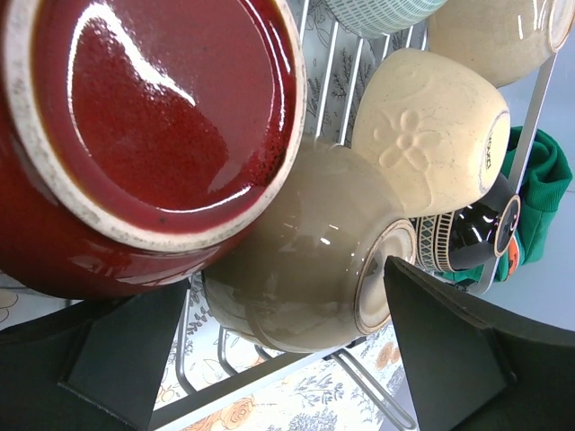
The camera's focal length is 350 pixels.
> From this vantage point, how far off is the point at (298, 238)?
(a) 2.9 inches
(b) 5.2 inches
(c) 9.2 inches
b
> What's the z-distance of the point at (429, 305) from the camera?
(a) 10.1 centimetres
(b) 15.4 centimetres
a
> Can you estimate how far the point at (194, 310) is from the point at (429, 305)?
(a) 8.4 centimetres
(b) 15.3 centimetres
b
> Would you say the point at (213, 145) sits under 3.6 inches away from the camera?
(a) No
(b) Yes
b
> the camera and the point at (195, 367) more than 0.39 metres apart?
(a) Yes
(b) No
b
